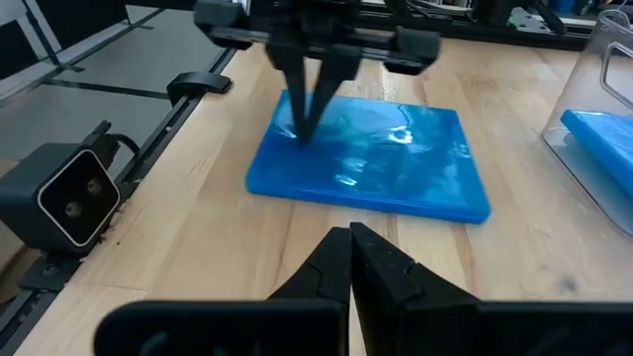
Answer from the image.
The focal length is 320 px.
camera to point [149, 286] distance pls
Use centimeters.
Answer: 17.3
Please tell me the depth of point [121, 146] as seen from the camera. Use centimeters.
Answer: 24.9
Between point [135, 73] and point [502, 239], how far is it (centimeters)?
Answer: 207.6
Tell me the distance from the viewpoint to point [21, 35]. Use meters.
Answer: 1.653
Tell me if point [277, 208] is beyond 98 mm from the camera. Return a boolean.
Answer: true
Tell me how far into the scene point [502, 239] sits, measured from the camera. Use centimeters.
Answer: 21.4
